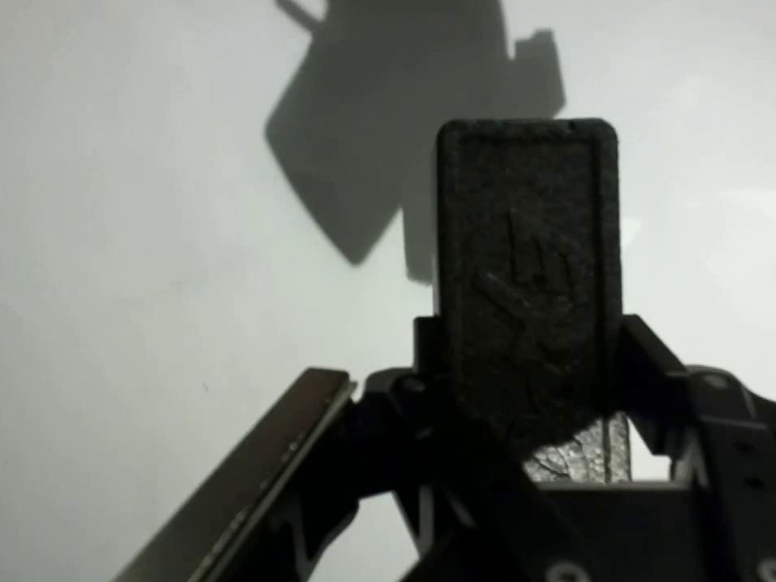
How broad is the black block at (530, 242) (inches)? 1.9 in
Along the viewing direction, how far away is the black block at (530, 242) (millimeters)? 160 mm
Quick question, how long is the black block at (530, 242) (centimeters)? 9.2 cm
